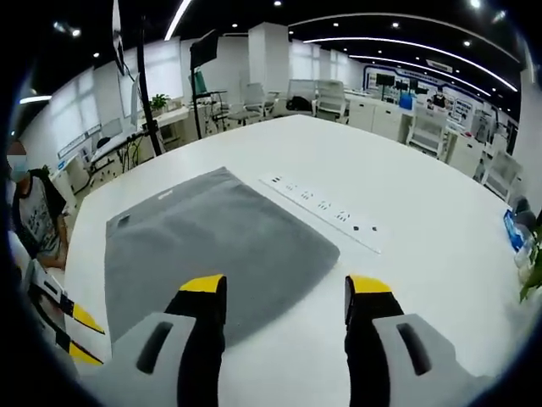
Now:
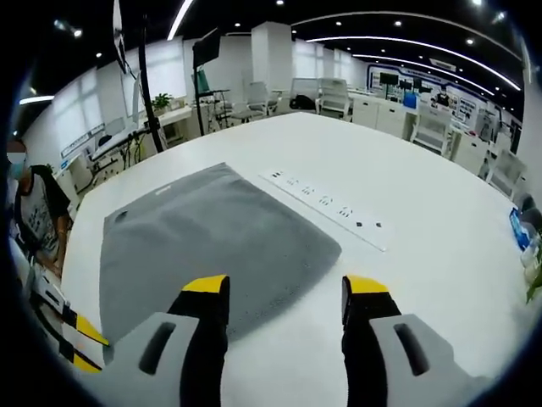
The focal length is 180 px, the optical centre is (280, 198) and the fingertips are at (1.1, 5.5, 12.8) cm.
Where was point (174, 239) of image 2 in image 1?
[177, 243]
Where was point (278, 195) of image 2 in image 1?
[278, 200]
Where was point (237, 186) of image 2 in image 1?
[239, 191]
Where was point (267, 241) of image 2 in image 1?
[267, 246]
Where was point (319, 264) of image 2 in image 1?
[317, 267]
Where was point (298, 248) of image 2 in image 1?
[298, 253]
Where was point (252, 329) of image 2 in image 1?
[255, 331]
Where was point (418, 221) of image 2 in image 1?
[413, 224]
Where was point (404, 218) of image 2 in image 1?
[399, 221]
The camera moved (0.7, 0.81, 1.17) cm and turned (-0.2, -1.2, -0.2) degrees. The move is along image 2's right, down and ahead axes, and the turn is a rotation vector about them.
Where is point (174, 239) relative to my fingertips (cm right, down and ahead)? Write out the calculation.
Same point in image 1: (177, 243)
Lens distortion: too large to triangulate
Estimated depth ≈ 24.2 cm
Right of the camera ≈ -16.9 cm
Down from the camera ≈ 6.5 cm
From the fingertips = (right, down, depth) - fingertips = (-16.9, 6.5, 24.2) - (1.1, 5.5, 12.8) = (-18.0, 1.0, 11.4) cm
Between the fingers? no
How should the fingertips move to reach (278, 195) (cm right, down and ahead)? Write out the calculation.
Same point in image 1: (278, 200)
Lens distortion: small
Corrected for the turn = (278, 200) rotated by (0.2, 1.2, 0.2) degrees = (282, 199)
Parallax in x = 282 - 278 = 4 px, too small to triangulate
Estimated depth ≈ 32.2 cm
Right of the camera ≈ -0.5 cm
Down from the camera ≈ -0.6 cm
From the fingertips = (right, down, depth) - fingertips = (-0.5, -0.6, 32.2) - (1.1, 5.5, 12.8) = (-1.6, -6.1, 19.4) cm
Between the fingers? no
